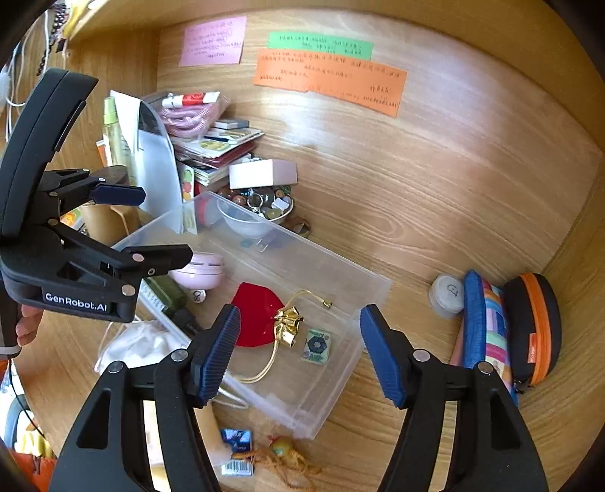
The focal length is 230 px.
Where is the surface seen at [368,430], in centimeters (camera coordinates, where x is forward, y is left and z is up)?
(17.2, -6.8, -17.5)

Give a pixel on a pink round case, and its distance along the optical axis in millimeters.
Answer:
(201, 271), 221 millimeters

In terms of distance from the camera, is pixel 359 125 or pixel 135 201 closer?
pixel 135 201

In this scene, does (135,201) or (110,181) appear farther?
(110,181)

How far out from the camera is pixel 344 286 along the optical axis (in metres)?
0.252

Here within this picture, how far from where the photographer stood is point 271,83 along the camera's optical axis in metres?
0.267

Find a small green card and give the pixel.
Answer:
[316, 346]

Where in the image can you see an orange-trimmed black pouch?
(533,326)

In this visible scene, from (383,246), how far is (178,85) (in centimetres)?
47.7

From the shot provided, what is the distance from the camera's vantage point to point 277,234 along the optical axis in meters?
0.263

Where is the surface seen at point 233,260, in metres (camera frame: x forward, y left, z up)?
(0.309, 0.089, -0.012)

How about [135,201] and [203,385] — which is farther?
[135,201]

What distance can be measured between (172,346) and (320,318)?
0.165m

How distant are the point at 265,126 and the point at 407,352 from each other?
34.4 cm

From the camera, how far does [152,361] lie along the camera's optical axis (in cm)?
14.5

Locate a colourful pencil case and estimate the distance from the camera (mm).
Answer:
(488, 329), 198 mm

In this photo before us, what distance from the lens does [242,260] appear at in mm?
312

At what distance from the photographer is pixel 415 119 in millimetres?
223

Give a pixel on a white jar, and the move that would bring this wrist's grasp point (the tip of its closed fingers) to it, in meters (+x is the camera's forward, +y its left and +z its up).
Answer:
[445, 295], offset (0.154, -0.209, -0.026)

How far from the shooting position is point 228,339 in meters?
0.091

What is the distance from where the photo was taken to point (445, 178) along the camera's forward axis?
0.245 meters

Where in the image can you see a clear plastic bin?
[369,288]

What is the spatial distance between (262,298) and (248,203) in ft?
0.439
